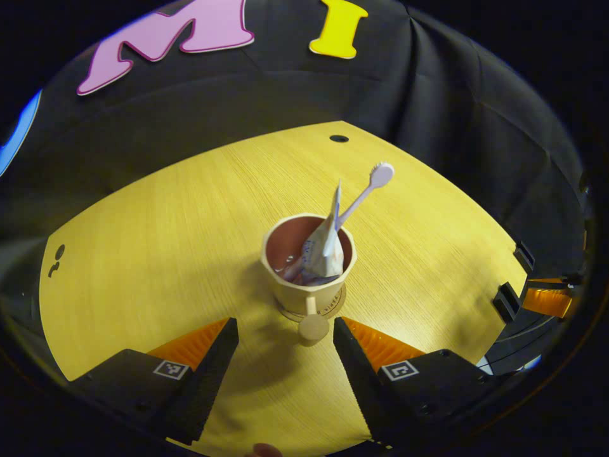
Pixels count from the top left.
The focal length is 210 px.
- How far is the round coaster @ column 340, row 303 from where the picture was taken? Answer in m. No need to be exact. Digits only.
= 0.23
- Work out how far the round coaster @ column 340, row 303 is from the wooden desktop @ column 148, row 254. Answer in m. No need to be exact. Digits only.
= 0.30
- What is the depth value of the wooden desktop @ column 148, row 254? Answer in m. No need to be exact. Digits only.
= 0.26
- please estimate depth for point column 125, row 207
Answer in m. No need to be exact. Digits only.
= 0.32
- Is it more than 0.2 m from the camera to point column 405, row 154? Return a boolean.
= true
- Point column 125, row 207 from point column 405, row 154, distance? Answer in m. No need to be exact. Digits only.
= 0.71
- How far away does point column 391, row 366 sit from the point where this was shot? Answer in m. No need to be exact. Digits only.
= 0.07
